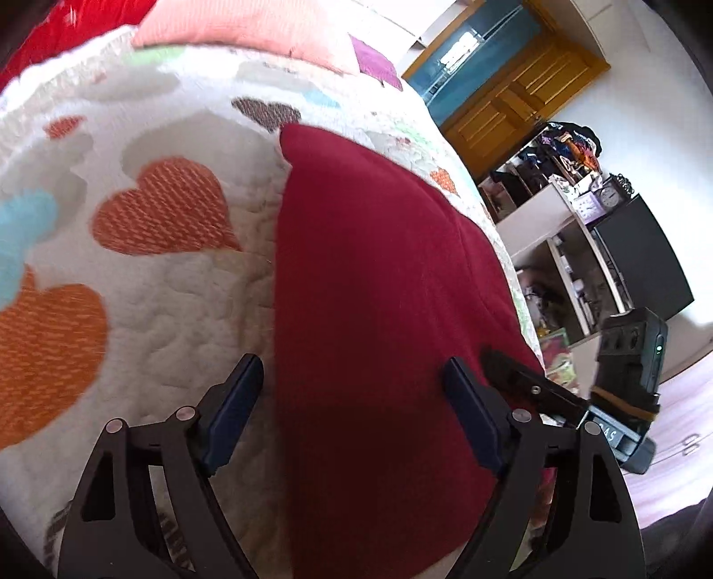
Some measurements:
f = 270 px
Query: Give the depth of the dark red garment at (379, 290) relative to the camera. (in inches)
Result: 5.6 inches
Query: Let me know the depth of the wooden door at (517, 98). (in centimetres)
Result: 180.5 centimetres
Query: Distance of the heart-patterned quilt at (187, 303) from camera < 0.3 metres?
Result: yes
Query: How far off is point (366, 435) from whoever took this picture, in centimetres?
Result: 11.1 centimetres
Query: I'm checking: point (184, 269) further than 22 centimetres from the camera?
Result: no
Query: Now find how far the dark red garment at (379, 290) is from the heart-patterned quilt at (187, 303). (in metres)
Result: 0.100 metres
